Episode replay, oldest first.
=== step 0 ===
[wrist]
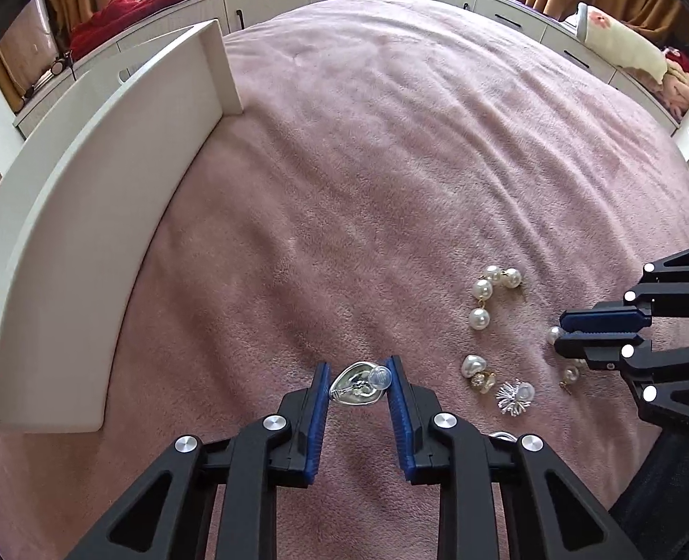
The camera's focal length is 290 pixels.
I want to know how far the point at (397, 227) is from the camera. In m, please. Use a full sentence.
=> The distance between the lens and the point at (397, 227) is 0.171 m.
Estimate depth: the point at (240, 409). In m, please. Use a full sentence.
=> The photo places the point at (240, 409) at a depth of 0.130 m.
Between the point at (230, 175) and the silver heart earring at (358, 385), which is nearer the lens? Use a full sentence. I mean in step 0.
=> Weighing the silver heart earring at (358, 385) against the point at (230, 175) for camera distance, the nearer is the silver heart earring at (358, 385).
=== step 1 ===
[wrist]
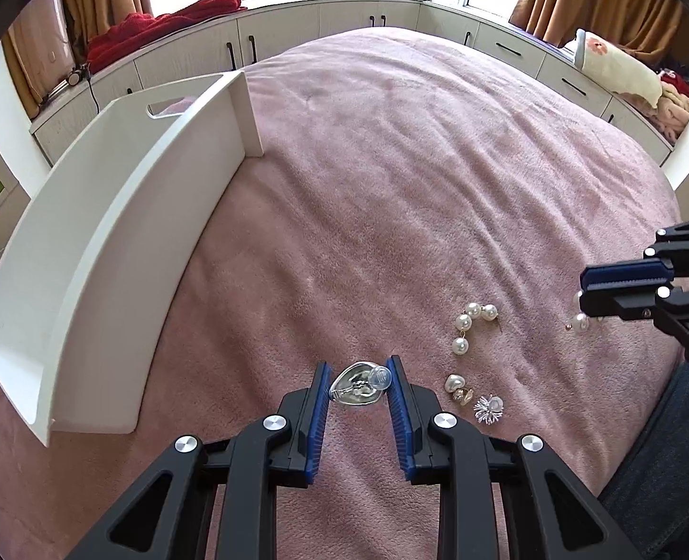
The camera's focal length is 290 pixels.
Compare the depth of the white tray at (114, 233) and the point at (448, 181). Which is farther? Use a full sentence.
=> Between the white tray at (114, 233) and the point at (448, 181), the more distant from the lens is the point at (448, 181).
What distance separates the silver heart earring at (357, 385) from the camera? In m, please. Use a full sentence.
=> Along the camera's viewing axis, the silver heart earring at (357, 385) is 0.114 m out.
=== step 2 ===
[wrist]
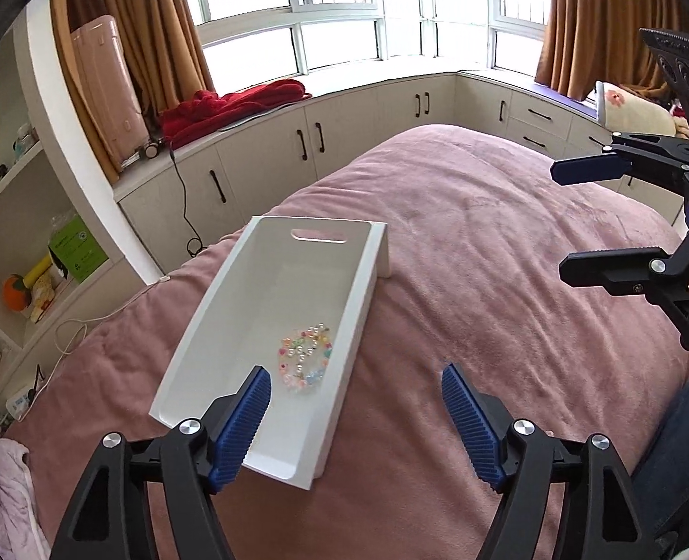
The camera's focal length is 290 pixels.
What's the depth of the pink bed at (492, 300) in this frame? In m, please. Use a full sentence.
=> The pink bed at (492, 300) is at a depth of 0.358 m.
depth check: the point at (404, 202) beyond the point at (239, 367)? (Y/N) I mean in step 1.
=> Y
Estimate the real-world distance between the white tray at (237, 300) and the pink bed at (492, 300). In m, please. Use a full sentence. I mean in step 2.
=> The actual distance between the white tray at (237, 300) and the pink bed at (492, 300) is close to 0.336 m.
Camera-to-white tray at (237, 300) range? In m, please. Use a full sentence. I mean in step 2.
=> Judging by eye, the white tray at (237, 300) is 0.350 m from the camera.
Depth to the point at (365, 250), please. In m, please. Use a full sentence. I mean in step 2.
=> In camera coordinates, the point at (365, 250) has a depth of 0.313 m.
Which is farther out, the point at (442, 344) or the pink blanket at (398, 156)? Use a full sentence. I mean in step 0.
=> Of the pair the point at (442, 344) and the pink blanket at (398, 156), the one farther out is the pink blanket at (398, 156).
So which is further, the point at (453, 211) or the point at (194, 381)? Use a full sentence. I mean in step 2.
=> Ranking the point at (453, 211) and the point at (194, 381) by depth, the farther comes out as the point at (453, 211).
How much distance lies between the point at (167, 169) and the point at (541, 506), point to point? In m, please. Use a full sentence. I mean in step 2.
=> Between the point at (167, 169) and the point at (541, 506), the distance is 0.972 m.
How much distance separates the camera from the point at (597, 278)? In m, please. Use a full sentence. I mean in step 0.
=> The point at (597, 278) has a depth from the camera of 0.148 m.
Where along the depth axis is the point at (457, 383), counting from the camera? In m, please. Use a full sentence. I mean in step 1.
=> Looking through the camera, the point at (457, 383) is about 0.169 m away.
